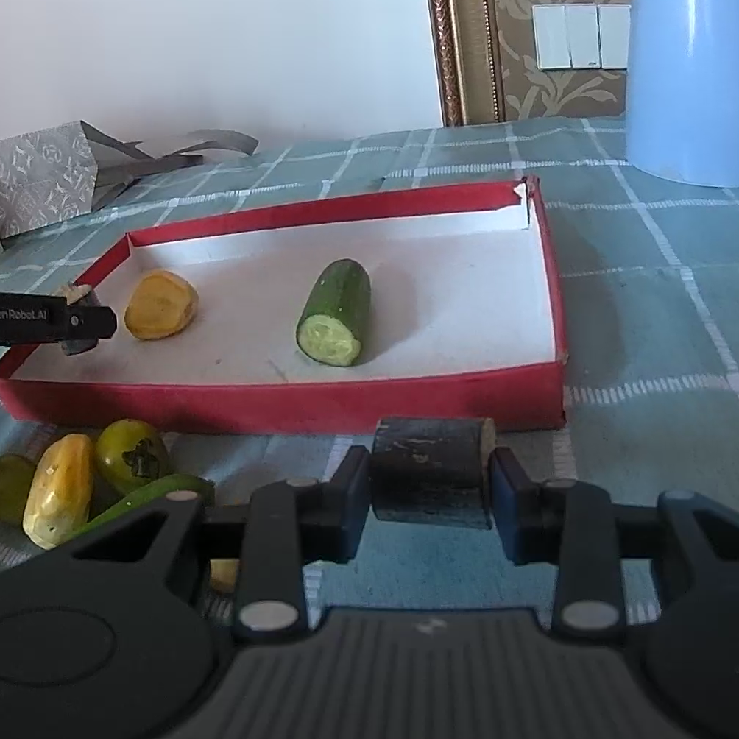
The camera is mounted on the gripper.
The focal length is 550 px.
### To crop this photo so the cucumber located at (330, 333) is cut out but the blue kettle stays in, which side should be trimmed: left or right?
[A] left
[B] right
A

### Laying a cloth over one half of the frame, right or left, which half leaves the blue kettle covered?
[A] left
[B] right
B

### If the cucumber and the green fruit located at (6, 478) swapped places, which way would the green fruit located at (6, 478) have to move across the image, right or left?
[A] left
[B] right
B

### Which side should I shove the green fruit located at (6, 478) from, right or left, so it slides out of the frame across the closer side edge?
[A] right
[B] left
A

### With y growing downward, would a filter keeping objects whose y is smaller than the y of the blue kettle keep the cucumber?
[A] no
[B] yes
A

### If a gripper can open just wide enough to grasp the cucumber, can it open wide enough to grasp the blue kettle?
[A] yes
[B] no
B

